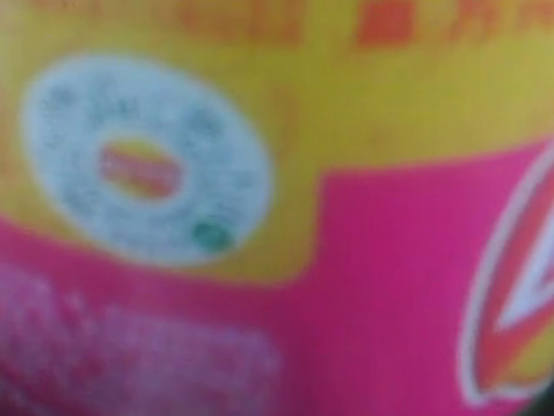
- lens-to-point column 61, row 358 distance (cm): 7.4
- range point column 450, row 212 to point column 403, row 221 (cm): 0.4
- lens-to-point column 489, row 329 distance (cm): 7.7
- distance camera to point column 403, row 221 (cm): 6.2
- camera-to-point column 201, row 267 distance (cm): 6.3
